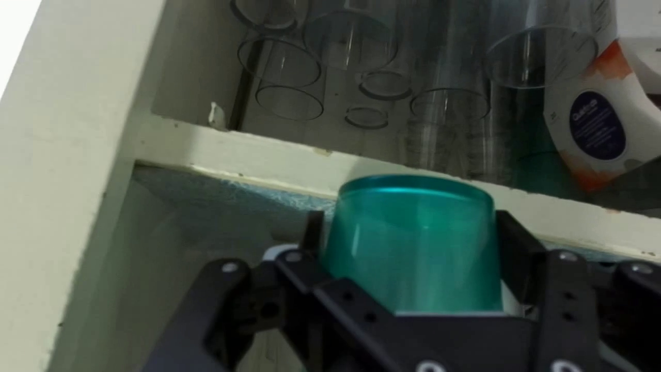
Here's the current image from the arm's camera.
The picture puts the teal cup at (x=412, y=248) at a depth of 13 centimetres.
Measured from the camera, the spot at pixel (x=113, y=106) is 15 centimetres away.
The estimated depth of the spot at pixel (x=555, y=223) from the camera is 20 centimetres.
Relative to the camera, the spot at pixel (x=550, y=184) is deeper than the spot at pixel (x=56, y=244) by 32 centimetres.
